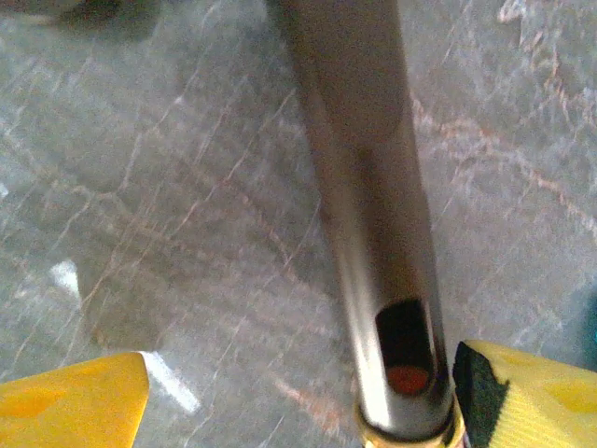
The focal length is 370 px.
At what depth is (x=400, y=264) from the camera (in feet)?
0.242

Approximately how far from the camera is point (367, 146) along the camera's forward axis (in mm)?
66

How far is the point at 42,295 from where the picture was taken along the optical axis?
0.092 metres

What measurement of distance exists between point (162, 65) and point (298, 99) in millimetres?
29

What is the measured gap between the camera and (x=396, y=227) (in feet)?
0.233

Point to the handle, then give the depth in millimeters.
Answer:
[373,232], 71 millimeters

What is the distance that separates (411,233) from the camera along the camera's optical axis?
0.073 m

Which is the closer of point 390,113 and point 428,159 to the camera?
point 390,113

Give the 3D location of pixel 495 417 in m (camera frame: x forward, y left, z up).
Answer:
(0.076, -0.042, -0.040)

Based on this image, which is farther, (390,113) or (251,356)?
(251,356)

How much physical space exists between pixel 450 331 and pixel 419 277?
48mm

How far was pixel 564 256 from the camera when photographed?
10.7cm

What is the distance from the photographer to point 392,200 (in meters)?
0.069

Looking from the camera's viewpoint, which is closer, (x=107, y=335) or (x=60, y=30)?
(x=60, y=30)

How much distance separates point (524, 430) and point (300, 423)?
2.78 inches

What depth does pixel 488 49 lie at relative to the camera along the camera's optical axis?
83 millimetres

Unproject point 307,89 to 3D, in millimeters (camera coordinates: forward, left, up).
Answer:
(67, -2, 25)

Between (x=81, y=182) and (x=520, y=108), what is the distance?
0.106 m
